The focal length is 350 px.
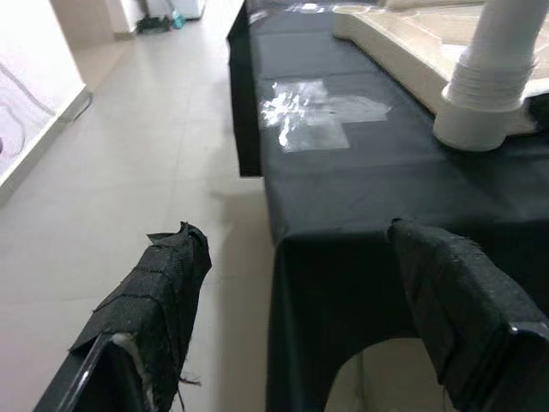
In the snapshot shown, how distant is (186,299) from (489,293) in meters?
0.065

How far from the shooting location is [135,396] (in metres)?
0.064

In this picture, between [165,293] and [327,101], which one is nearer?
[165,293]

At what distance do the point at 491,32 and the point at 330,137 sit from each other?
0.127 metres

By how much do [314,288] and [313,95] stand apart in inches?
8.73

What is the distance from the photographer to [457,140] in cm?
26.3

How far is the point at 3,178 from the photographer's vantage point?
4.458ft

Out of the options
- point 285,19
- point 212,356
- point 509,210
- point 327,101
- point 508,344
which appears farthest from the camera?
point 212,356

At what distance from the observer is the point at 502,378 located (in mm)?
62

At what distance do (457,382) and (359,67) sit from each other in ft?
1.332

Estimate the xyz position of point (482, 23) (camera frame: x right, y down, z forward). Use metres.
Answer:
(0.137, -0.124, 0.233)

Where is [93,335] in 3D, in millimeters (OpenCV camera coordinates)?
(-32, 22, 60)

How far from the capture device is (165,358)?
0.238ft

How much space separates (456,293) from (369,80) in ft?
1.166

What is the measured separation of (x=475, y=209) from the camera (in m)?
0.213

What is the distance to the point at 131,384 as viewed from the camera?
2.47 inches

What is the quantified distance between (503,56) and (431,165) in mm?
80

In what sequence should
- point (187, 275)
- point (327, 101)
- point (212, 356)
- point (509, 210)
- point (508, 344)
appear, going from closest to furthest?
point (508, 344) < point (187, 275) < point (509, 210) < point (327, 101) < point (212, 356)

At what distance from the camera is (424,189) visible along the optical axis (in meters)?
0.228

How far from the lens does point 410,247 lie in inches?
3.71

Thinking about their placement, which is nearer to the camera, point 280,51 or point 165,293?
point 165,293

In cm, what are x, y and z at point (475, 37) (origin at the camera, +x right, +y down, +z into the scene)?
(13.7, -11.8, 24.0)

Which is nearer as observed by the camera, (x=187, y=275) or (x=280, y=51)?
(x=187, y=275)
